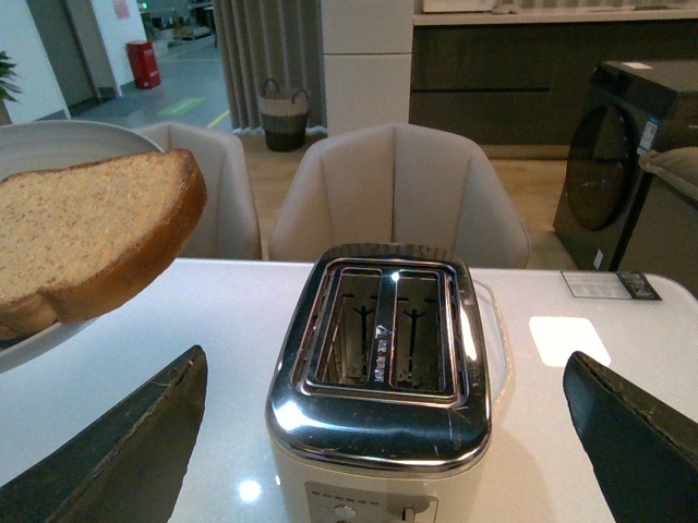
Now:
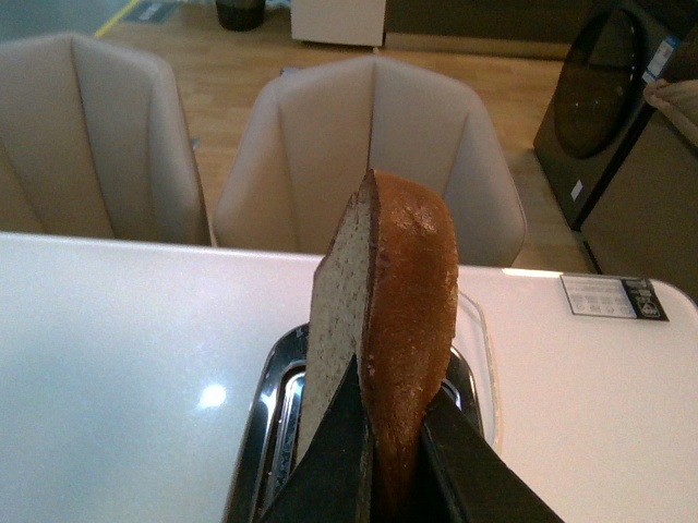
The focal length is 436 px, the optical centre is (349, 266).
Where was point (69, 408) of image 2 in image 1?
hidden
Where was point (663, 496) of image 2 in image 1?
out of view
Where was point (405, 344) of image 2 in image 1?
moved
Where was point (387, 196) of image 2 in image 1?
moved
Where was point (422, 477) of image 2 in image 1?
on the gripper
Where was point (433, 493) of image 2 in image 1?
on the gripper
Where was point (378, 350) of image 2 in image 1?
moved
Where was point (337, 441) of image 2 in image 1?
on the gripper
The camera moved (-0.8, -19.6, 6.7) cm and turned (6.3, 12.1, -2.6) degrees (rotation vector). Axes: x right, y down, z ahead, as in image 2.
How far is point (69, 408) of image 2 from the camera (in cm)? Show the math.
In image 1: hidden, so can't triangulate
Depth by eye ~ 46.3 cm
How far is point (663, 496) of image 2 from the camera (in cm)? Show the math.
In image 1: out of view, so can't triangulate
Depth by eye ~ 44.0 cm
